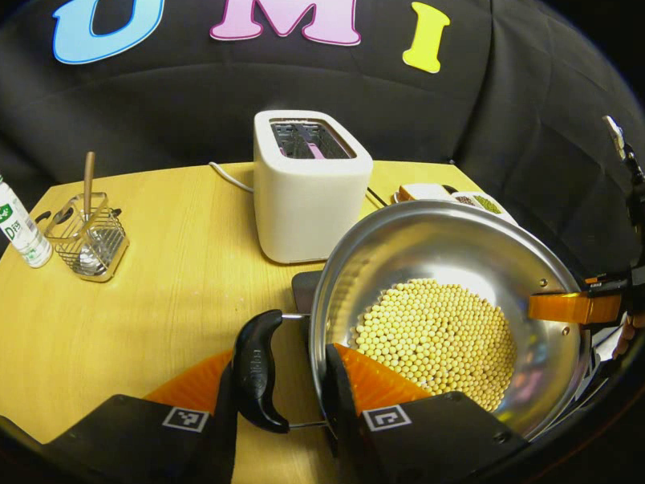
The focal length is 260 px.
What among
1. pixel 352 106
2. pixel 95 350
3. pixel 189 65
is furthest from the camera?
pixel 352 106

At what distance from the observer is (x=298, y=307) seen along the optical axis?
25.3cm

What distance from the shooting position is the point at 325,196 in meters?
0.268

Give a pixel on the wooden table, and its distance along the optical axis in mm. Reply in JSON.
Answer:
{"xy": [134, 323], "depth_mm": 242}

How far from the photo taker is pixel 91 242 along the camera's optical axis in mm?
232

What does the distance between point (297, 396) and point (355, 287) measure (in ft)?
0.479

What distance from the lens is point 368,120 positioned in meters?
0.679

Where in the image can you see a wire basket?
(87, 236)

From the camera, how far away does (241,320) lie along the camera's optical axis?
0.283m

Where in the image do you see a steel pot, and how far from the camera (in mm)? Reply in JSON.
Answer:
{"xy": [446, 238], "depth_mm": 235}

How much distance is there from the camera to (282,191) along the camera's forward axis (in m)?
0.254

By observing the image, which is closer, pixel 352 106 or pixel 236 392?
pixel 236 392

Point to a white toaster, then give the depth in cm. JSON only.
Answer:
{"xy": [310, 185], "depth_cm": 25.2}

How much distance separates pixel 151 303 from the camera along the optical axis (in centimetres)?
26.9

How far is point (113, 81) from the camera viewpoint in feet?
1.050

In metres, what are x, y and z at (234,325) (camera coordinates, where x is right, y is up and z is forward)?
(-0.100, -0.112, 0.277)

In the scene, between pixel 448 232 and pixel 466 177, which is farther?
pixel 466 177

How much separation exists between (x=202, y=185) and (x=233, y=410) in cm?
47.3

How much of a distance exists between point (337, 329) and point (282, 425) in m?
0.095

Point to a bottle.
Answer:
(17, 220)

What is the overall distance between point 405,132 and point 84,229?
87.3 centimetres

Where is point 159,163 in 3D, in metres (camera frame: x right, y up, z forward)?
(-0.426, 0.235, 0.558)
